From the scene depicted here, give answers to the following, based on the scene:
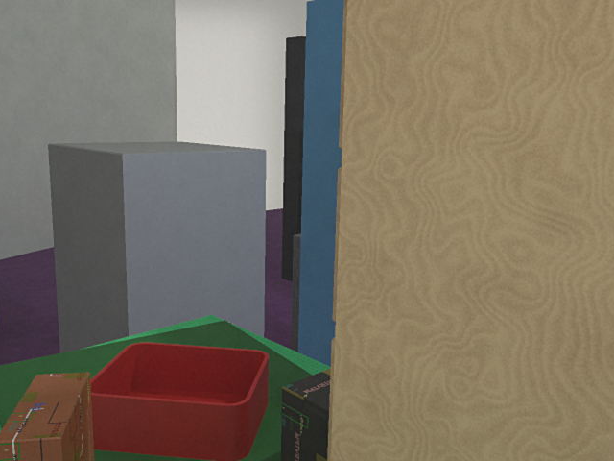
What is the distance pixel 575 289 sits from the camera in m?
0.274

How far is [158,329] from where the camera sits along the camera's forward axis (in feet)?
3.274

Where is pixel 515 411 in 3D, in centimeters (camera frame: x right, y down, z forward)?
(10.7, 9.3, 30.1)

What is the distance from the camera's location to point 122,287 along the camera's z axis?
163.6cm

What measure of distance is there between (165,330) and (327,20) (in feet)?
2.095

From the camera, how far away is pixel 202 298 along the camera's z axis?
5.912ft

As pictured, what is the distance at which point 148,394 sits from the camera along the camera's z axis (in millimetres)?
760

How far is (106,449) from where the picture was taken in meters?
0.637

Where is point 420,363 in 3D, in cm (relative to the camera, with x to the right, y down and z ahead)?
(6.4, 7.5, 33.2)

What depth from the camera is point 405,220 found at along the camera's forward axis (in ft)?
1.067

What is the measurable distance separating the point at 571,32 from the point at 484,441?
209 millimetres

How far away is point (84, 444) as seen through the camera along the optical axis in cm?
41.4

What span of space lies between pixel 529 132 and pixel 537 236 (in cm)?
5.0

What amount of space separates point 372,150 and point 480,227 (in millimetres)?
75

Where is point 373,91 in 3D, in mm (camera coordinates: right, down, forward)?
(37, -77, 326)

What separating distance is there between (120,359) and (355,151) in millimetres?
510

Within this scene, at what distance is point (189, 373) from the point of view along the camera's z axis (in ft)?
2.520
